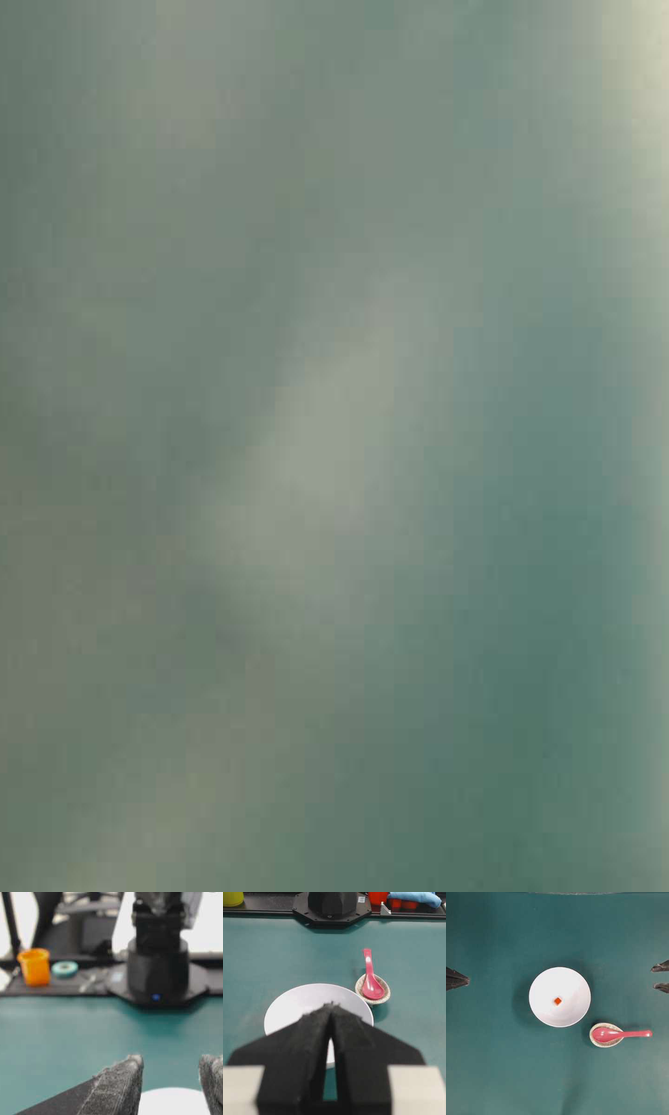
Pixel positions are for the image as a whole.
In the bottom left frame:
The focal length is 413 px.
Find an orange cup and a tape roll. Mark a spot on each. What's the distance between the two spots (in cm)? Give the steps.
Orange cup: pixel (34, 967), depth ≈ 73.9 cm
Tape roll: pixel (64, 969), depth ≈ 79.6 cm
Difference in the image plane ≈ 4.4 cm
Depth difference = 79.6 - 73.9 = 5.7 cm
Straight-line distance = √(difference in the image plane² + depth difference²) = √(4.4² + 5.7²) = 7.2 cm
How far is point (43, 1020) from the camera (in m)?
0.687
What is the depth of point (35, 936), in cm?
132.5
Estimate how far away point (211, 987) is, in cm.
75.4
